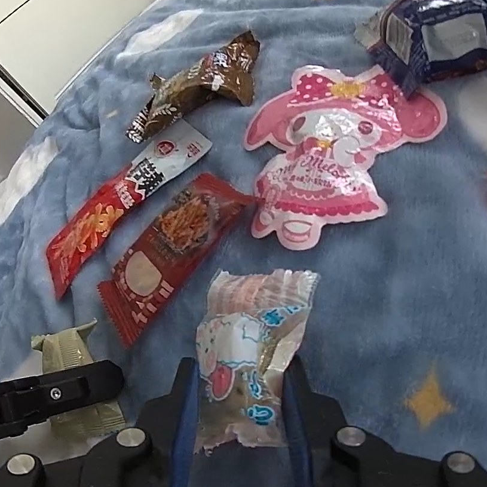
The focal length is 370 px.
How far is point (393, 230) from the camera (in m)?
0.126
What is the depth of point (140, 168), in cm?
23.3
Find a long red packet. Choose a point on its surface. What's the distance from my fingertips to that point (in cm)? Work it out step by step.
Where the fingertips would meet: at (241, 373), depth ≈ 12.9 cm
Long red packet: at (204, 210), depth ≈ 17.0 cm
Ahead = object depth − fingertip depth = 17.0 − 12.9 = 4.1 cm
Right of the fingertips ≈ -1.7 cm
Down from the fingertips ≈ -6.5 cm
Total distance = √(ahead² + right² + down²) = √(4.1² + (-1.7)² + (-6.5)²) = 7.9 cm
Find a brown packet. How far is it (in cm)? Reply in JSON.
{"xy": [224, 73], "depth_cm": 21.5}
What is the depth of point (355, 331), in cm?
11.8
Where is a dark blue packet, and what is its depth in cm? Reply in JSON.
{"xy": [436, 32], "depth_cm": 12.8}
